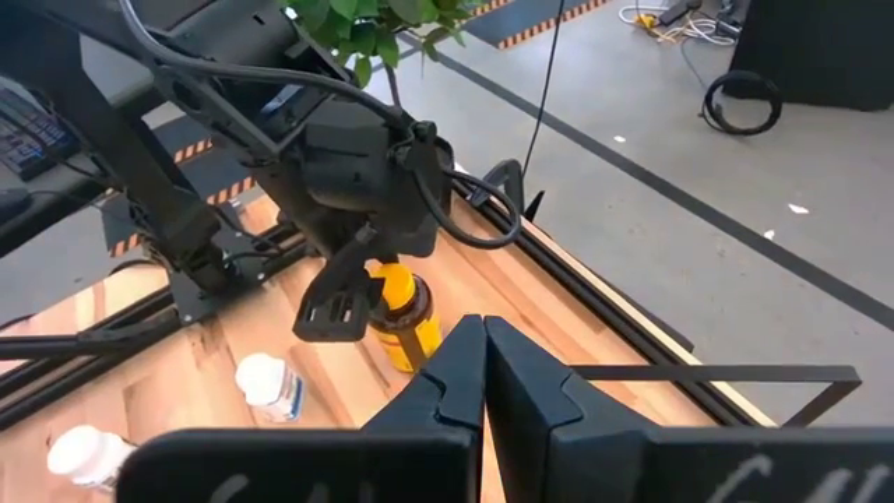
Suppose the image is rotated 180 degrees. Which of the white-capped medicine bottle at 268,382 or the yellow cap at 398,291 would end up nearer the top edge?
the white-capped medicine bottle
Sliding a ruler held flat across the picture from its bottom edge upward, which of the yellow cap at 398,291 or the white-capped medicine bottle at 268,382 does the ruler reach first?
the white-capped medicine bottle
